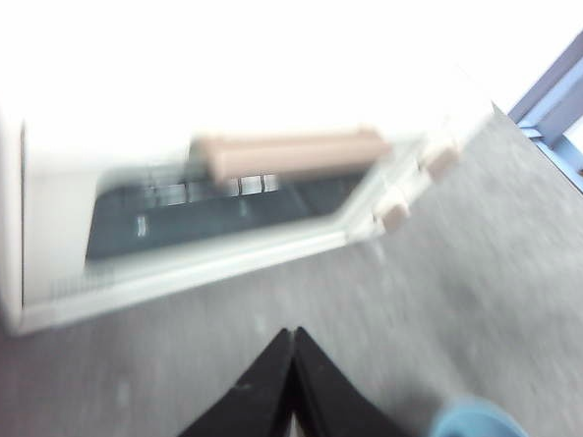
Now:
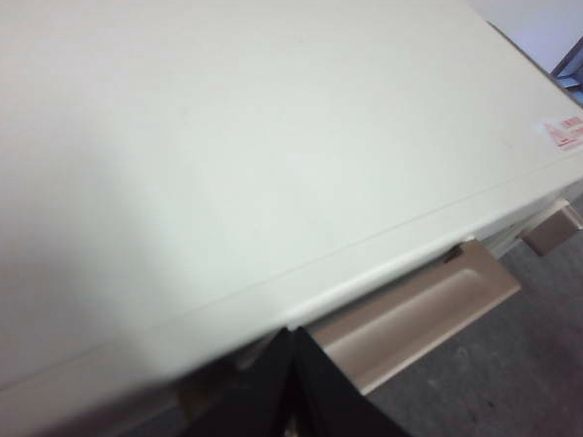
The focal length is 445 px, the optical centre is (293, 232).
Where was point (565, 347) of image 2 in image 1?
[473, 293]
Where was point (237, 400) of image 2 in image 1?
on the gripper
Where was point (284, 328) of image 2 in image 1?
on the gripper
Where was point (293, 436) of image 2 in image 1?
on the gripper
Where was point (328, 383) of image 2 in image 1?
on the gripper
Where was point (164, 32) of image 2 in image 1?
out of view
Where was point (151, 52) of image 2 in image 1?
out of view
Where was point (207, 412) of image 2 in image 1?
on the gripper
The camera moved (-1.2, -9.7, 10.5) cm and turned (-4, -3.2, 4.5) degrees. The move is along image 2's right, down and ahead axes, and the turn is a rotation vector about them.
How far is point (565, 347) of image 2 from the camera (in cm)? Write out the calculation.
In image 1: (473, 293)
Lens distortion: small
With the camera's turn undone = (473, 293) rotated by (4, 3.2, -4.5) degrees = (505, 247)
Disparity in y = 247 − 347 = -100 px
Pixels from centre = 247 − 232 = 15 px
Depth = (focal length × move down − pixels from centre × move ahead) ÷ disparity = (445 × (-9.7) − 15 × 10.5) ÷ (-100) = (-4316.5 − 157.5) ÷ (-100) = -4474 ÷ (-100) = 44.7 cm
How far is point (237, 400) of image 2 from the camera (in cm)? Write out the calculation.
In image 1: it moves with the camera, so can't triangulate
Depth by eye ≈ 8.5 cm
